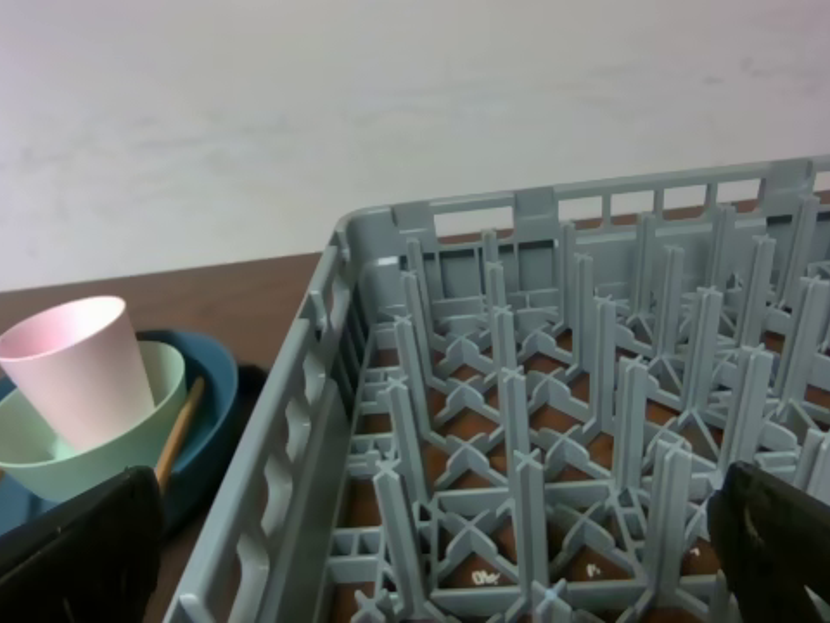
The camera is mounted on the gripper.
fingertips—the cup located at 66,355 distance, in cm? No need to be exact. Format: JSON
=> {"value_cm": 30}
